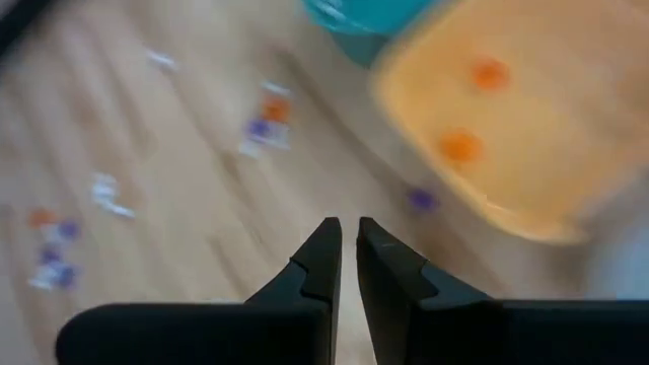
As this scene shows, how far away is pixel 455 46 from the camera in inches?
9.07

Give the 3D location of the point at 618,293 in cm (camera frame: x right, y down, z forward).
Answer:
(19.6, 7.5, 21.5)

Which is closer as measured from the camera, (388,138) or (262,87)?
(388,138)

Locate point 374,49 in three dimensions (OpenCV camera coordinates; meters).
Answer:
(0.041, -0.101, 0.255)

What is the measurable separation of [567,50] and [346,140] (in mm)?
180

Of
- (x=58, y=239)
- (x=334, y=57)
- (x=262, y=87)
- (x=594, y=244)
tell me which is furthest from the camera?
(x=58, y=239)

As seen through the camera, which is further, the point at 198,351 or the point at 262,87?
the point at 262,87

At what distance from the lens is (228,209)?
32.0cm

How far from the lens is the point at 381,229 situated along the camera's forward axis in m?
0.096

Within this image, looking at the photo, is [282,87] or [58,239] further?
[58,239]

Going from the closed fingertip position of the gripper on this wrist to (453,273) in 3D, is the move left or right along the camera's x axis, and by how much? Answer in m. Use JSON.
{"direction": "right", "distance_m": 0.090}

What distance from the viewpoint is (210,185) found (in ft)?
1.087

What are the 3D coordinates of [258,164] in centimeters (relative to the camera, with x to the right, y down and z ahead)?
(-6.1, -1.5, 31.8)

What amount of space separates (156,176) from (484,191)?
31.9 centimetres

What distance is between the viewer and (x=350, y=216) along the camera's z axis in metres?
0.281

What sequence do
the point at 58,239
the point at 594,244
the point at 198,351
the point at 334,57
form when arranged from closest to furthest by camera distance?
1. the point at 198,351
2. the point at 594,244
3. the point at 334,57
4. the point at 58,239

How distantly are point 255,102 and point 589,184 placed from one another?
0.284 metres

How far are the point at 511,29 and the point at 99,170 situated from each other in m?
0.440

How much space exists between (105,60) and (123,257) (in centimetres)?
24.8

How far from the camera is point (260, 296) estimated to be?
6.1 centimetres

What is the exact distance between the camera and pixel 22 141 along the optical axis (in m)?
0.437

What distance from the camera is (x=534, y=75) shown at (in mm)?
249

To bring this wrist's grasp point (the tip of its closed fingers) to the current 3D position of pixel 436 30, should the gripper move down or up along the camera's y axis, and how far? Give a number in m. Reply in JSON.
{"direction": "up", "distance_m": 0.111}

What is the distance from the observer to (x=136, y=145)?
37.2 centimetres

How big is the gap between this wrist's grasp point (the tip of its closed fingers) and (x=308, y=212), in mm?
186

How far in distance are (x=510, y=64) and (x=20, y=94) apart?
0.602 meters

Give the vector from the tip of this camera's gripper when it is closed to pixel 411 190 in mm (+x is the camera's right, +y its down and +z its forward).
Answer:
(63, -10, 160)
